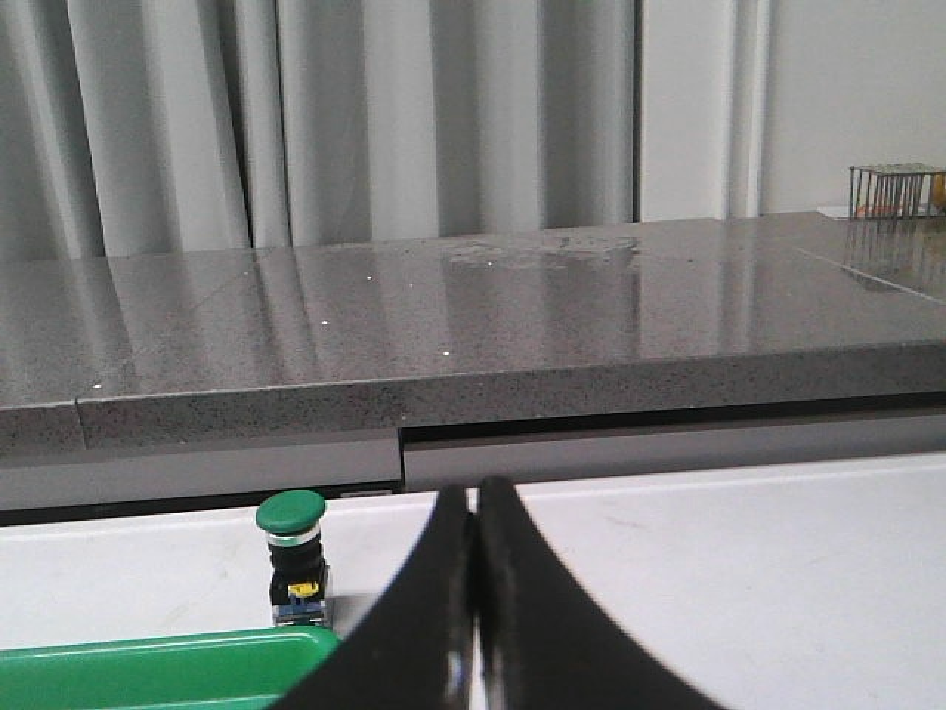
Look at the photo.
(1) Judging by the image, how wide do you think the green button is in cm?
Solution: Approximately 3.6 cm
